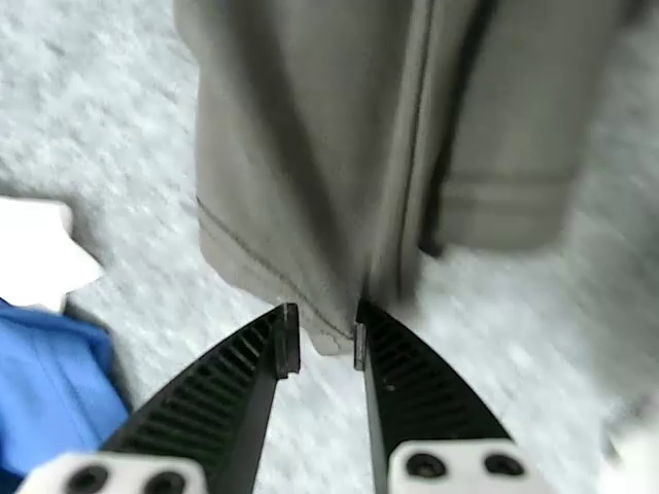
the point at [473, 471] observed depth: 0.073 meters.
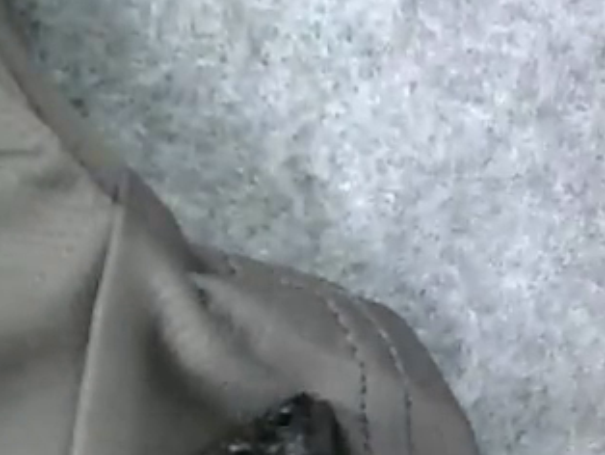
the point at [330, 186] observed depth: 0.132 meters.
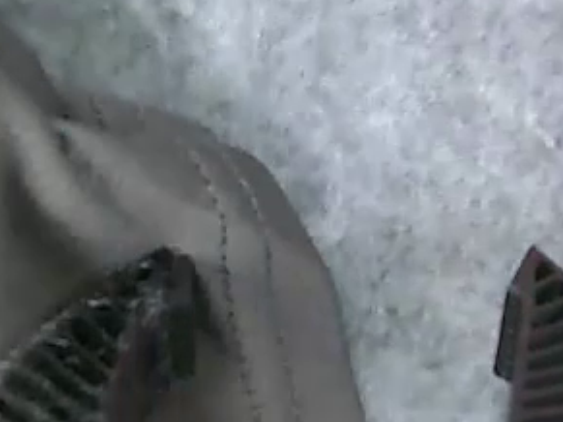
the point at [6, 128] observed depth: 0.120 meters.
